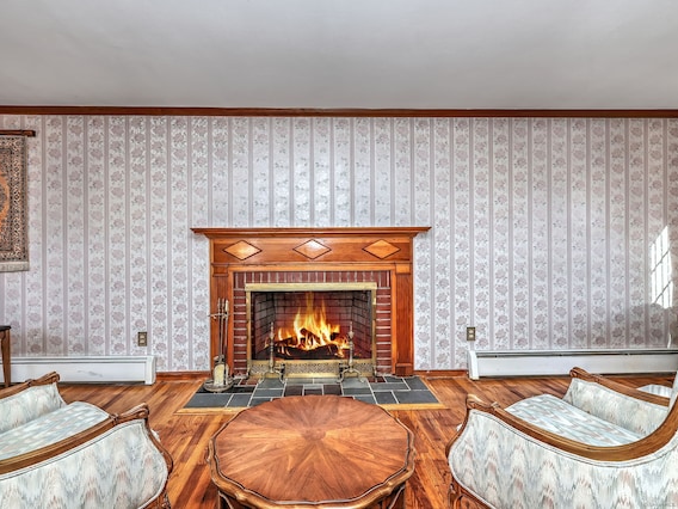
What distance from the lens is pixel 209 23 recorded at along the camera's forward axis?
6.93 ft

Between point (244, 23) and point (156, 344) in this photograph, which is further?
point (156, 344)

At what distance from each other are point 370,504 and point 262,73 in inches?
106

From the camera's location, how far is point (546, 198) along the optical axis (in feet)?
11.7

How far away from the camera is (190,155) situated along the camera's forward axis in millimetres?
3342

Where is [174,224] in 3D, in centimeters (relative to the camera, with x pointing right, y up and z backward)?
(-149, 28, -333)

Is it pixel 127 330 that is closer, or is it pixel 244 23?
pixel 244 23

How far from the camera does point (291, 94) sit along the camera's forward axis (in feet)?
10.0

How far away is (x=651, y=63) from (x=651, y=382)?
8.44ft

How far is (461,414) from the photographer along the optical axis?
269 cm

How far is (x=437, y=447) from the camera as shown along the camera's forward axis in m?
2.21

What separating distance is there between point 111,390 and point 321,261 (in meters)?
2.11

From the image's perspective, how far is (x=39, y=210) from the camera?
322 centimetres

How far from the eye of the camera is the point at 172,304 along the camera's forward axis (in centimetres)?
332

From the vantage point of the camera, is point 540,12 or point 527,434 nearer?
point 527,434

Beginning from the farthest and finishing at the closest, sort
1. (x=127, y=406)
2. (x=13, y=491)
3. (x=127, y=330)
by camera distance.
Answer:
(x=127, y=330) → (x=127, y=406) → (x=13, y=491)

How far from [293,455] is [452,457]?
0.71 metres

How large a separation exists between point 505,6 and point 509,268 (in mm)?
2199

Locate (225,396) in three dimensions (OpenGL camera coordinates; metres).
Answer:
(-0.91, -1.13, -2.94)

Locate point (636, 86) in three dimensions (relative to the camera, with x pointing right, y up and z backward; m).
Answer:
(2.36, 1.33, -3.07)

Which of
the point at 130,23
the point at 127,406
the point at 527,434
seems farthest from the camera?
the point at 127,406

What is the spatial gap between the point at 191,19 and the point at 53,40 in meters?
0.93

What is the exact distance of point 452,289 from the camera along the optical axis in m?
3.51
